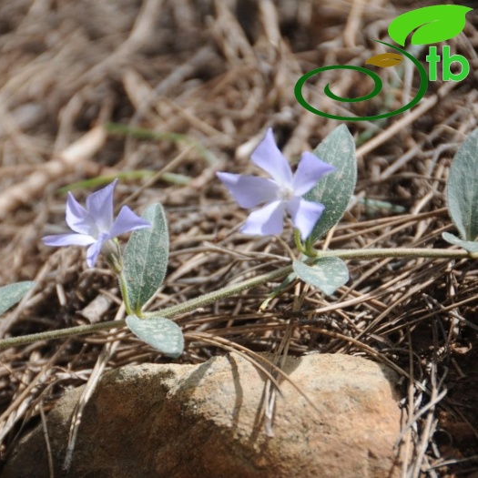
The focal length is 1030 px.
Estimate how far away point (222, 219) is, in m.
0.38
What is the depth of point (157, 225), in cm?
30.9
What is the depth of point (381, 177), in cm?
36.3
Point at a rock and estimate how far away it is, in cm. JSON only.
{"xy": [225, 422], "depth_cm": 28.0}
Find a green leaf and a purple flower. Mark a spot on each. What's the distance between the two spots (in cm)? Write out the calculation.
Green leaf: pixel (334, 181), depth ≈ 29.7 cm
Purple flower: pixel (278, 190), depth ≈ 27.6 cm
Gap across the image ≈ 2.0 cm
Depth gap = 29.7 - 27.6 = 2.1 cm
Total distance = √(gap across the image² + depth gap²) = √(2.0² + 2.1²) = 2.9 cm
